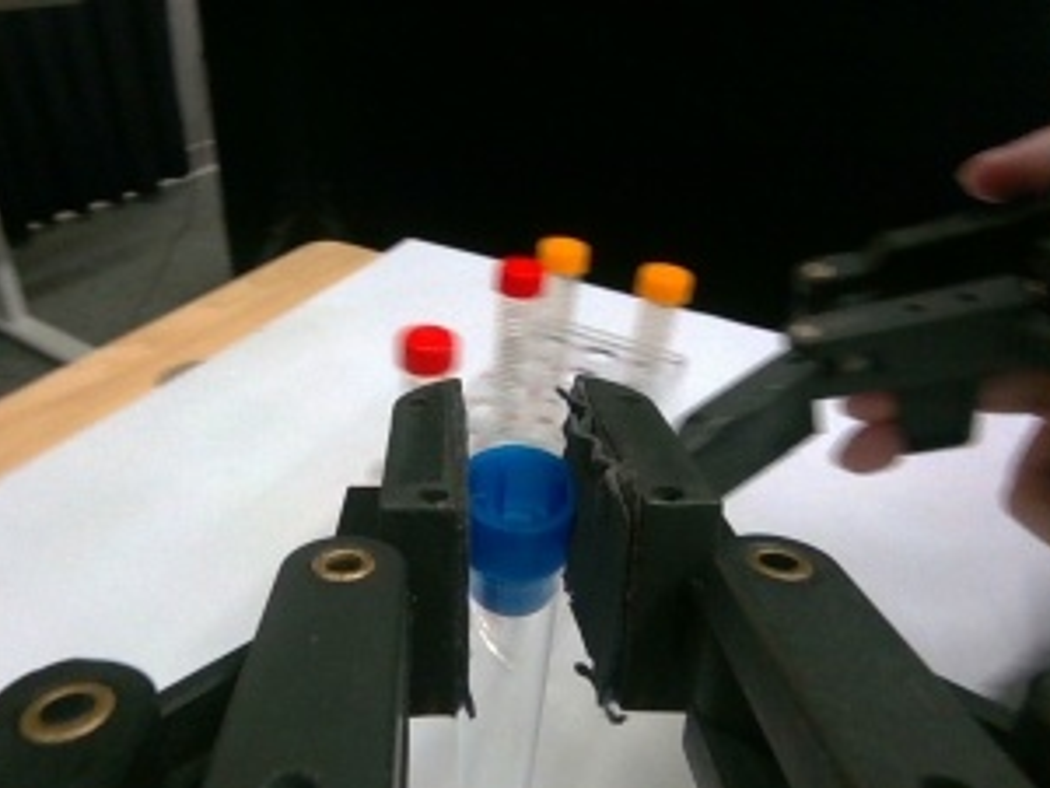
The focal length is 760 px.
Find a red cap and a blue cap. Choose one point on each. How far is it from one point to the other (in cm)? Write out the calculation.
Red cap: at (425, 337), depth: about 26.7 cm
Blue cap: at (519, 474), depth: about 9.9 cm
Difference across the image: about 4.0 cm
Depth difference = 26.7 - 9.9 = 16.8 cm
Distance = sqrt(difference across the image^2 + depth difference^2) = sqrt(4.0^2 + 16.8^2) = 17.3 cm
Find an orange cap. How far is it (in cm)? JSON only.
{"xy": [663, 281], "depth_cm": 33.2}
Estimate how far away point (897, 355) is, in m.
0.170
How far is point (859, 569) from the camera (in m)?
0.357
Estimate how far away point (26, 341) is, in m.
1.657
